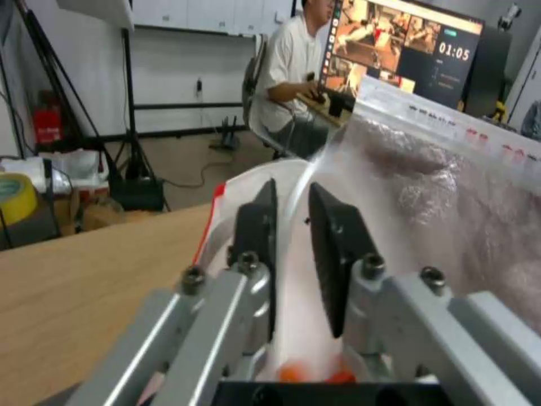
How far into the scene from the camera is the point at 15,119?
1367mm

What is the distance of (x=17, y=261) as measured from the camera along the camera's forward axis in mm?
475

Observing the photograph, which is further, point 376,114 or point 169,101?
point 169,101

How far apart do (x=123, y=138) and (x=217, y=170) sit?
3.097 feet

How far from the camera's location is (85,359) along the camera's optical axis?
0.380m

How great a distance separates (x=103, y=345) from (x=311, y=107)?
1.339 meters

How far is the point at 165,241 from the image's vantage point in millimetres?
578

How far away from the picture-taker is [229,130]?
10.448ft

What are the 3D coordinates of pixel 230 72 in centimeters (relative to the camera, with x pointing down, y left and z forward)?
(-109.0, 43.0, 301.8)

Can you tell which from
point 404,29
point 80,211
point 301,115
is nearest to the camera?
point 404,29

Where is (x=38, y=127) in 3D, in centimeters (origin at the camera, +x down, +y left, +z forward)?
(-42.2, 171.2, 199.8)

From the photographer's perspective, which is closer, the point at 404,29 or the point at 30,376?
the point at 30,376

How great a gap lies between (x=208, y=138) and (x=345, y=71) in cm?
208.4

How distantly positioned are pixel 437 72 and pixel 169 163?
2.151 m

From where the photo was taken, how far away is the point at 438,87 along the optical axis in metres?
1.224

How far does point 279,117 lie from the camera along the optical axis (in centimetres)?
195.0

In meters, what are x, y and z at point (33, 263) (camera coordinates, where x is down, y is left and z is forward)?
(0.078, 0.417, 0.477)

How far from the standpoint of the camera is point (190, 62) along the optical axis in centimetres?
274.1

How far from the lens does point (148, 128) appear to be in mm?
2747

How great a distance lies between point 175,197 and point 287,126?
998 mm

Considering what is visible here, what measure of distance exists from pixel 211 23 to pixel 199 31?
0.414 ft

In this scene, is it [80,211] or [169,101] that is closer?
[80,211]

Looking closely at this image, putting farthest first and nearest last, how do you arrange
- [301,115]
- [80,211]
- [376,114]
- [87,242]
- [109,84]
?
[109,84] > [301,115] > [80,211] > [87,242] > [376,114]
